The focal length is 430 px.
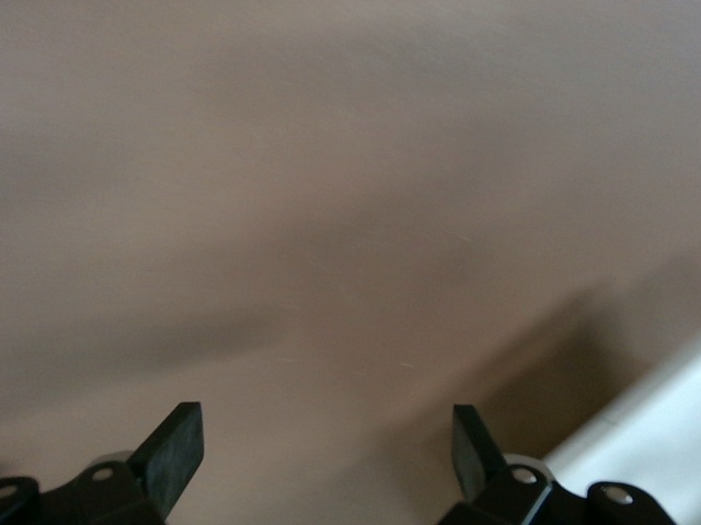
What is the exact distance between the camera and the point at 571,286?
31.7 centimetres

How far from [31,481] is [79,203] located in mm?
131

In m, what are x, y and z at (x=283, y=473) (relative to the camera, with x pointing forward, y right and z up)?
(0.294, -0.049, -0.144)

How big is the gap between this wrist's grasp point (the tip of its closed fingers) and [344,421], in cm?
13.8

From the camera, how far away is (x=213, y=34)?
7.26 inches

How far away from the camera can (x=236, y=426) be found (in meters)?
0.267

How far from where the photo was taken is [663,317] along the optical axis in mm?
373

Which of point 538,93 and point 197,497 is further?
point 197,497

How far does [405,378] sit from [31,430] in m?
0.221

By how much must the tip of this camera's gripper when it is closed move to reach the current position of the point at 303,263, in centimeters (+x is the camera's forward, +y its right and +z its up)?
(7.5, -1.8, 6.5)

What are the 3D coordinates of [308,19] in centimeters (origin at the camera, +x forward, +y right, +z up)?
(19.4, -2.1, 11.4)

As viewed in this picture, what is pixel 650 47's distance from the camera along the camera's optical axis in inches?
10.21

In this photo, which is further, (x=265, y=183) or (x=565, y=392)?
(x=565, y=392)

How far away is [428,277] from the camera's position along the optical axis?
10.66 inches

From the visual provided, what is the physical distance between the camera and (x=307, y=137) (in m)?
0.214

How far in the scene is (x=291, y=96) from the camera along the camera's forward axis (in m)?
0.204

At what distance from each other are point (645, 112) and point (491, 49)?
0.425 feet

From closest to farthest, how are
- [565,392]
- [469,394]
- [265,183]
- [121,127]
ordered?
[121,127], [265,183], [469,394], [565,392]

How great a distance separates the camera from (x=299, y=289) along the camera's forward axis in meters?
0.245

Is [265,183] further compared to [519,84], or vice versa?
[519,84]

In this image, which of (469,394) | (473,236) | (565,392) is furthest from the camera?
(565,392)

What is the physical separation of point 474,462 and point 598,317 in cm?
27.6

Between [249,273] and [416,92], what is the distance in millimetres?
132

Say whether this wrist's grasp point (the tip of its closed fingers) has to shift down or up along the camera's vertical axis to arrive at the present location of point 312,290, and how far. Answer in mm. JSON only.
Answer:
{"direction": "up", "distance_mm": 49}

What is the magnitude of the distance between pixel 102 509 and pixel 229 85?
0.561 feet

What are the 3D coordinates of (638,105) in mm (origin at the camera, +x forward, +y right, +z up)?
(274, 185, 105)

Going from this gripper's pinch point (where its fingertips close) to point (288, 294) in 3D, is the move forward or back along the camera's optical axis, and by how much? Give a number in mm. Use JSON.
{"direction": "forward", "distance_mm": 79}
